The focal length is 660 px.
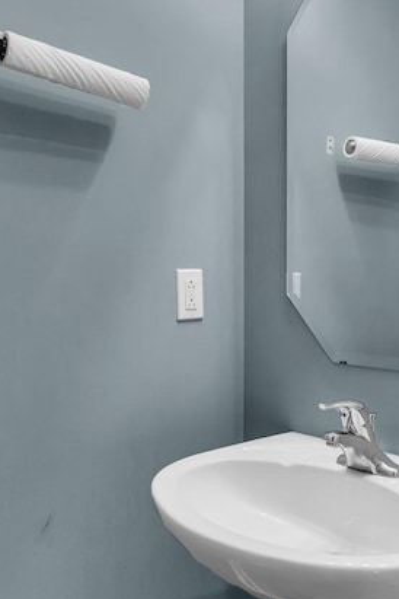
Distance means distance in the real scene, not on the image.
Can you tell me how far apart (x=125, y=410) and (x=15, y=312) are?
0.32 metres

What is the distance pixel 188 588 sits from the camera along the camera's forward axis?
154 cm

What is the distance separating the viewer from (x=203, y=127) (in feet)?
5.11

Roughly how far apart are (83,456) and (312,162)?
0.79m

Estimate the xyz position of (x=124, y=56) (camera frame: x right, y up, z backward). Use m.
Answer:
(-0.15, 0.52, -1.42)

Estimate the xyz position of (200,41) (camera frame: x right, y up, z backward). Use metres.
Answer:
(0.01, 0.60, -1.54)

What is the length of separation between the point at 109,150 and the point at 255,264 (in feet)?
1.48

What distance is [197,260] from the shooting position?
155 centimetres

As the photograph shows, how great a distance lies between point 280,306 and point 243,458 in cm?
39

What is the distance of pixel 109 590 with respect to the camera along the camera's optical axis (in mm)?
1417

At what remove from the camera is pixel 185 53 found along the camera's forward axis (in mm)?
1519

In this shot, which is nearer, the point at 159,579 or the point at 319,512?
the point at 319,512

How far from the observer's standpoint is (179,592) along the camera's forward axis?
4.99ft

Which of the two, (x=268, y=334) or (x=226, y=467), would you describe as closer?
(x=226, y=467)

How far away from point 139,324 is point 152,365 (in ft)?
0.32

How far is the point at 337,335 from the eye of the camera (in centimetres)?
138

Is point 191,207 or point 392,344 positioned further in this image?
point 191,207

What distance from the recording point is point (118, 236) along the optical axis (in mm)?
1417

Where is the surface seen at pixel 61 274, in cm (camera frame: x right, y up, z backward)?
(-27, 5, -134)

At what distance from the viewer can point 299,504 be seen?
4.19 ft

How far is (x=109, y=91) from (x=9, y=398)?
607 millimetres
